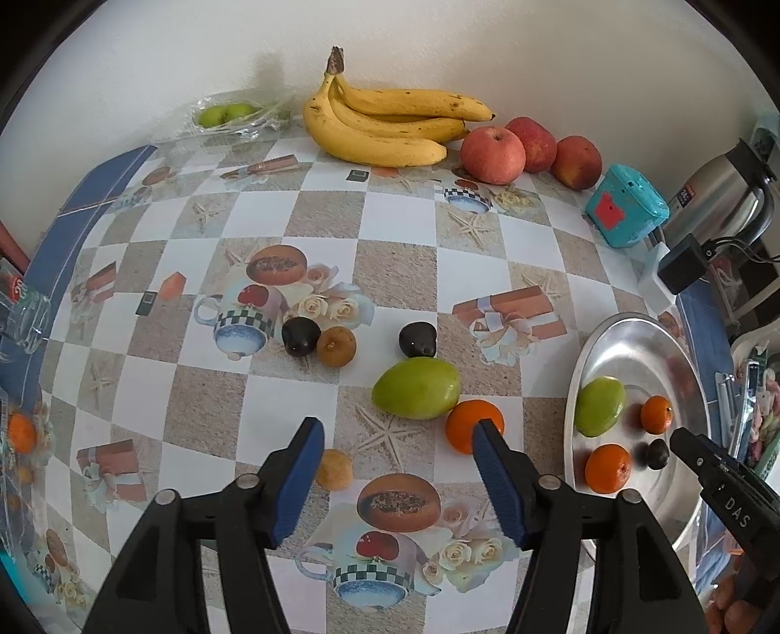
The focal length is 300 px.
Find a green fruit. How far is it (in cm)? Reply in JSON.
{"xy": [420, 388], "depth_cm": 16.8}
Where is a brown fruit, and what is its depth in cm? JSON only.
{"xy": [337, 344], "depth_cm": 18.5}
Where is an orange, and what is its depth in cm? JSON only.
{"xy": [464, 417], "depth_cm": 17.0}
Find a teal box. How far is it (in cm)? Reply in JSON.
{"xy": [627, 208], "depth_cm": 23.7}
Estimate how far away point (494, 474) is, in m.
0.088
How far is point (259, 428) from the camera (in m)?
0.180
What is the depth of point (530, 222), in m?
0.274
